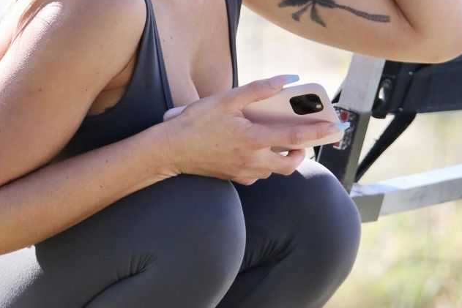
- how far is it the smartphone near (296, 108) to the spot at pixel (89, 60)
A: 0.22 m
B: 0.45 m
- A
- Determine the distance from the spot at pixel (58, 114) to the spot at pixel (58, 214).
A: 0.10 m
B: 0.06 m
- A
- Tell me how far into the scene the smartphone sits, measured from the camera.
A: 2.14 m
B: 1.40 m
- A
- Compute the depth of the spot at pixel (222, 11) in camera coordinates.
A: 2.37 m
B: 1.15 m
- A
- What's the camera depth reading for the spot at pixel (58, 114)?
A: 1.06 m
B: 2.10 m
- B
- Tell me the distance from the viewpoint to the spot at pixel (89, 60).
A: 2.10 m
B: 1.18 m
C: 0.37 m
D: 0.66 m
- A
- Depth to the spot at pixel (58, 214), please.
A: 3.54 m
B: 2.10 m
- B
